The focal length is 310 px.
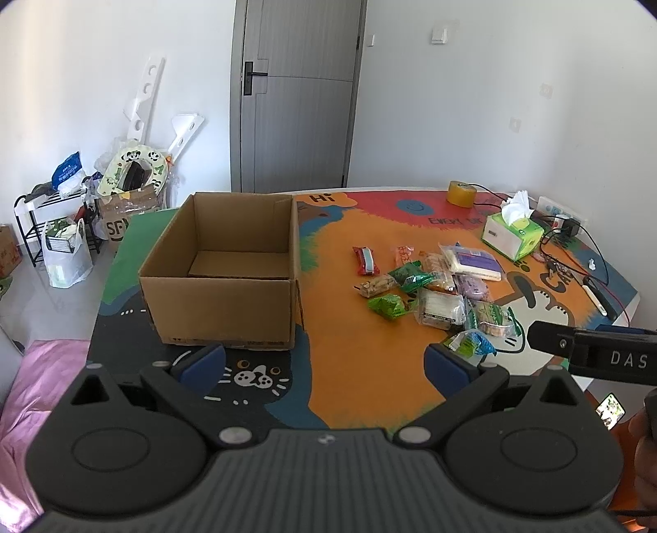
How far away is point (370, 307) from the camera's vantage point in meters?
0.383

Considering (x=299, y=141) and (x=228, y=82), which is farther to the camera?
(x=299, y=141)

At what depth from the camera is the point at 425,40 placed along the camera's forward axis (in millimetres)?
1136

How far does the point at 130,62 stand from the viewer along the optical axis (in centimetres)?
119.7

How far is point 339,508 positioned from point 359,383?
268mm

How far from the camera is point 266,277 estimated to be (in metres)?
0.408

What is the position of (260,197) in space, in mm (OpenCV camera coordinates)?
(-91, -106, 411)

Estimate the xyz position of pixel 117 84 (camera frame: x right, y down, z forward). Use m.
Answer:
(-1.244, -1.130, 1.236)

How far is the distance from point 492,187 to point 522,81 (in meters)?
0.452

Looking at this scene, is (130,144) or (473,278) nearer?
(473,278)

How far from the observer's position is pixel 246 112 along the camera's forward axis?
1697 mm

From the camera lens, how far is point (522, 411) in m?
0.060

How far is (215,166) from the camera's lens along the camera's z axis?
1817 mm

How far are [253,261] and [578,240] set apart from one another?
3.011 feet

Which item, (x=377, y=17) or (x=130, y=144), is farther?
(x=377, y=17)

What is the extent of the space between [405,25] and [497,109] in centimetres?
82.1

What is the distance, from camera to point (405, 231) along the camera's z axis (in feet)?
1.908
